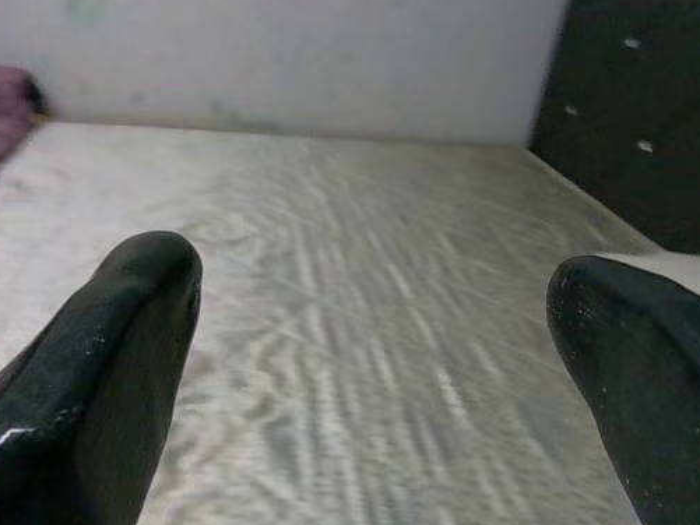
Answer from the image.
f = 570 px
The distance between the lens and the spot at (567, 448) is twenty-five inches.
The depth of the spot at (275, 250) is thirty-six inches.
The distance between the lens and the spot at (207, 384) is twenty-five inches.
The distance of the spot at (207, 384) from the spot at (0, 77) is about thirty-seven inches.
